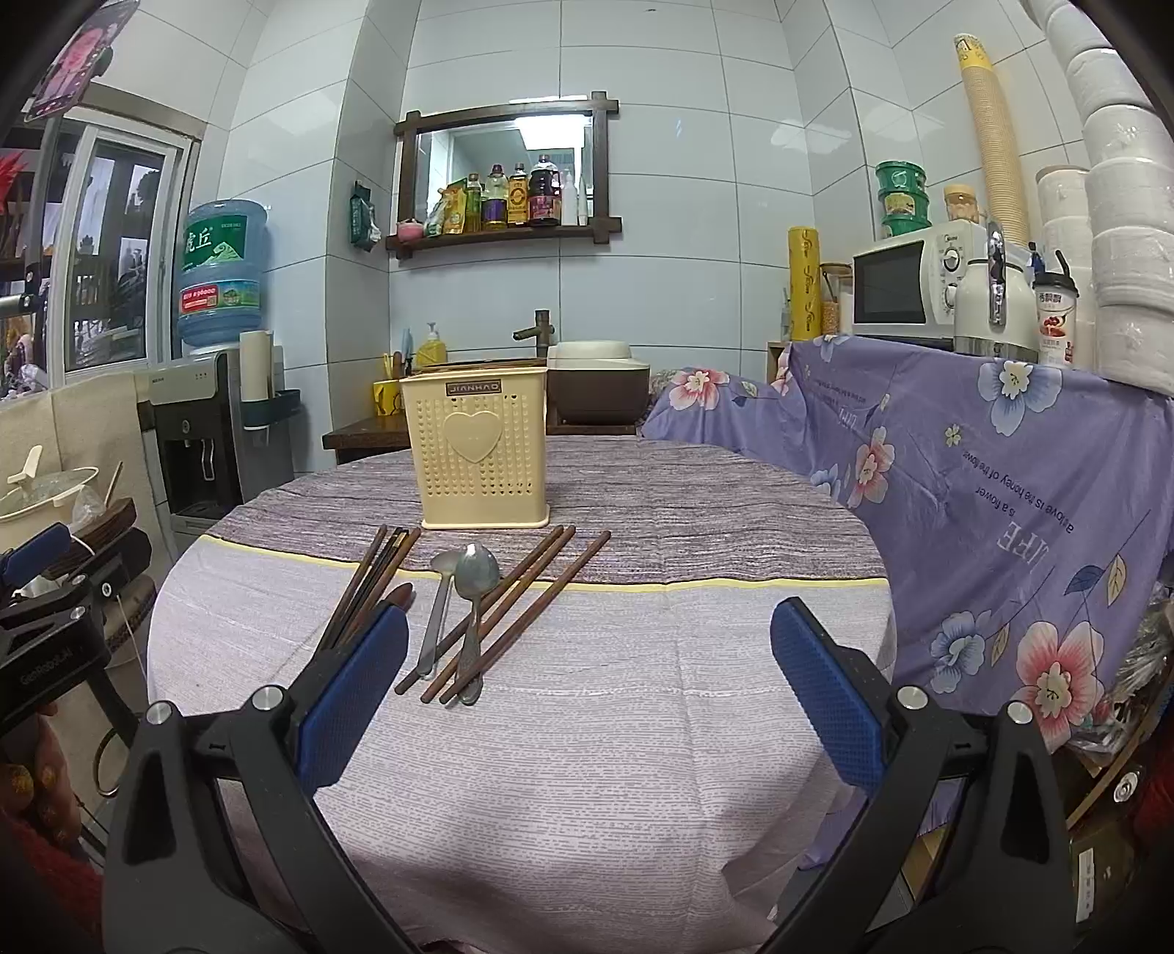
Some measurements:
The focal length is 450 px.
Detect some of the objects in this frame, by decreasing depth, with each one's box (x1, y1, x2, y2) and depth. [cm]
- yellow soap bottle: [414, 322, 448, 371]; 135.5 cm
- white microwave oven: [841, 220, 986, 349]; 75.4 cm
- cream plastic basket: [401, 368, 550, 529]; 42.1 cm
- metal spoon: [416, 550, 464, 678]; 36.6 cm
- metal spoon: [454, 543, 500, 705]; 32.7 cm

